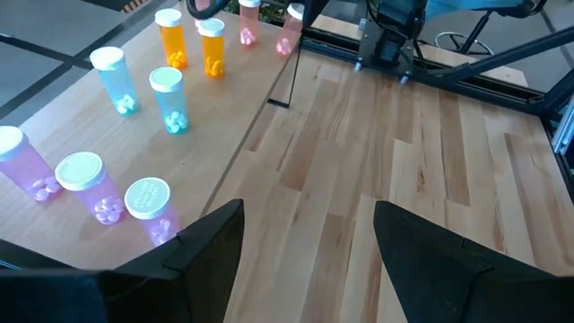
If the red-pink bottle near 290,35 and the white cap near 166,76 were swept rightward together in the camera's view, which of the red-pink bottle near 290,35 or the white cap near 166,76 would be at the back, liable to be bumped from behind? -> The white cap.
If a tool must reach the pink bottle near 82,176 from the side facing the red-pink bottle near 290,35, is that right or left, from the camera's view? -> Right.
Would an on-camera flash light the red-pink bottle near 290,35 less strongly than the white cap near 166,76? -> Yes.
